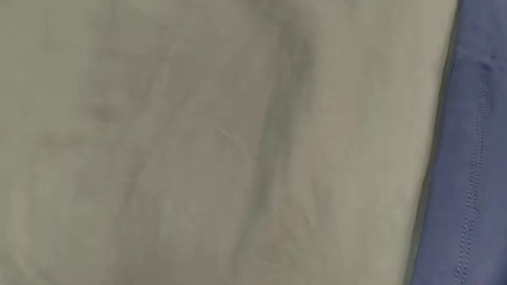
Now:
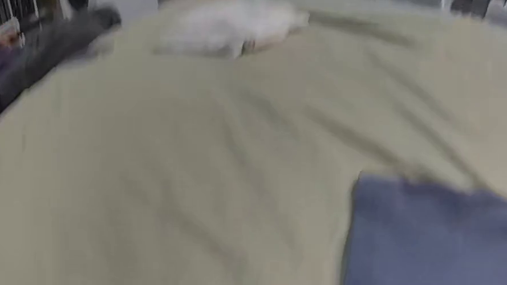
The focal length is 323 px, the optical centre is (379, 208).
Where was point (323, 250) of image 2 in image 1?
out of view
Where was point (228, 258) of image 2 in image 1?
out of view
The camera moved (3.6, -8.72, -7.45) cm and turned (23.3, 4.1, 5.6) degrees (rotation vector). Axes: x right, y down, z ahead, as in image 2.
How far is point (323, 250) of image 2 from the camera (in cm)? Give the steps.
Same point in image 1: out of view, so can't triangulate
Depth by eye ≈ 27.1 cm
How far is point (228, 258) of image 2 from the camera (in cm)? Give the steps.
Same point in image 1: out of view, so can't triangulate
Depth by eye ≈ 25.1 cm
